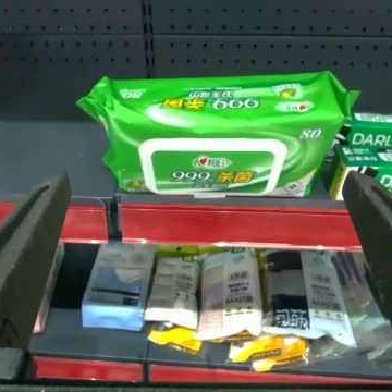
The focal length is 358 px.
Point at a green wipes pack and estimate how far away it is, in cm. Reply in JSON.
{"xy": [210, 137], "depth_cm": 28.0}
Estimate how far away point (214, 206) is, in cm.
34.3
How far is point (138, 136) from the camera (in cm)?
28.5
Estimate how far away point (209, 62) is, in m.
0.540
